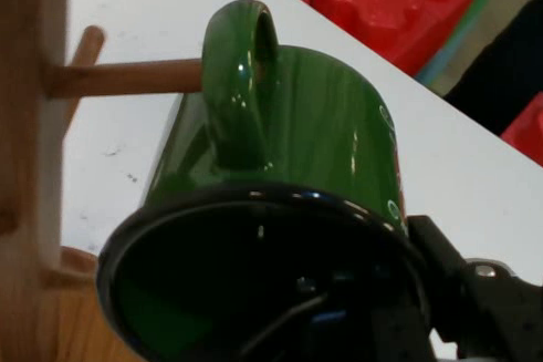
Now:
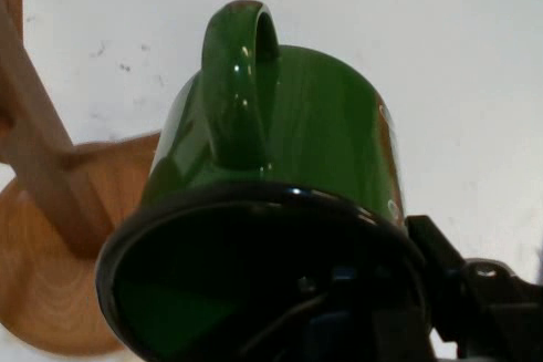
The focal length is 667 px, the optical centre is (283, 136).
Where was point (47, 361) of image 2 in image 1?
out of view
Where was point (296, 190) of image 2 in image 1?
moved
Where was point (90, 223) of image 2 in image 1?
[39, 345]
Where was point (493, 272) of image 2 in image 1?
on the gripper
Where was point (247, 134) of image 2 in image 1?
moved
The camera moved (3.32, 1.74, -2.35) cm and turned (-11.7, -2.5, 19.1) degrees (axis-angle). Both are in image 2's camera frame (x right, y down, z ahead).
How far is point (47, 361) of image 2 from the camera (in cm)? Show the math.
In image 1: out of view, so can't triangulate
Estimated depth: about 42.5 cm
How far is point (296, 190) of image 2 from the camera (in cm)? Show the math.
In image 1: it moved, so can't triangulate
Estimated depth: about 13.8 cm
